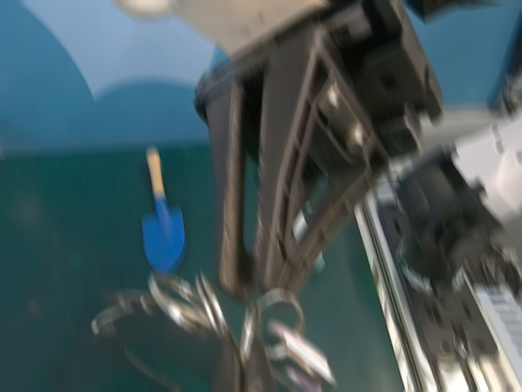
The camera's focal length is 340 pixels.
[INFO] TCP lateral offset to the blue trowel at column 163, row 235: Left: 0.101 m
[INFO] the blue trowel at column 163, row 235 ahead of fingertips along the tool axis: 0.330 m
